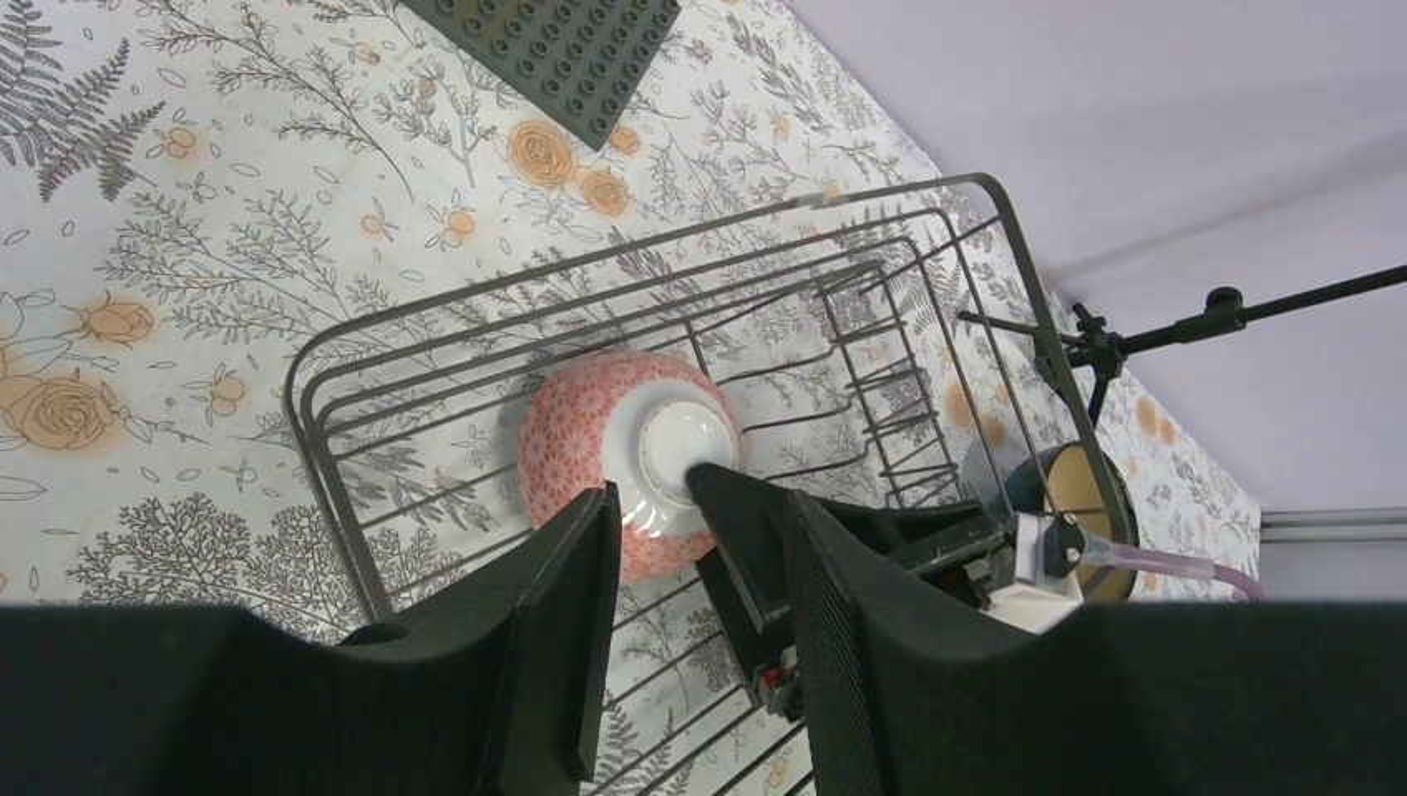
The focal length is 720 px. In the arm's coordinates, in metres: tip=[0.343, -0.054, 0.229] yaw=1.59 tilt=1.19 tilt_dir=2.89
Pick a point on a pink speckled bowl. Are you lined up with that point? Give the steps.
Pink speckled bowl: pixel (628, 422)
Spot straight below the gripper: (435, 538)
Error right in the picture ~ 0.057 m
Error up in the picture ~ 0.047 m
Picture right, in the arm's axes = (cos(yaw), sin(yaw)) = (cos(1.59), sin(1.59)) = (-0.019, 1.000)
Picture up, in the arm's axes = (-sin(yaw), cos(yaw)) = (-1.000, -0.019)
Move = error right * picture right + error up * picture up = 0.057 * (-0.019, 1.000) + 0.047 * (-1.000, -0.019) = (-0.048, 0.056) m
New position = tip + move = (0.343, -0.054) + (-0.048, 0.056) = (0.295, 0.002) m
Length of the move = sqrt((-0.048)**2 + 0.056**2) = 0.074 m
Lined up (within 0.02 m)? 0.074 >= 0.02, so no
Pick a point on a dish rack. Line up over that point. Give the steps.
Dish rack: pixel (837, 269)
Spot straight below the gripper: (435, 538)
Error right in the picture ~ 0.257 m
Error up in the picture ~ 0.195 m
Picture right, in the arm's axes = (cos(yaw), sin(yaw)) = (cos(1.59), sin(1.59)) = (-0.019, 1.000)
Picture up, in the arm's axes = (-sin(yaw), cos(yaw)) = (-1.000, -0.019)
Move = error right * picture right + error up * picture up = 0.257 * (-0.019, 1.000) + 0.195 * (-1.000, -0.019) = (-0.200, 0.253) m
New position = tip + move = (0.343, -0.054) + (-0.200, 0.253) = (0.143, 0.199) m
Length of the move = sqrt((-0.200)**2 + 0.253**2) = 0.323 m
Lined up already (within 0.02 m)? 0.323 >= 0.02, so no
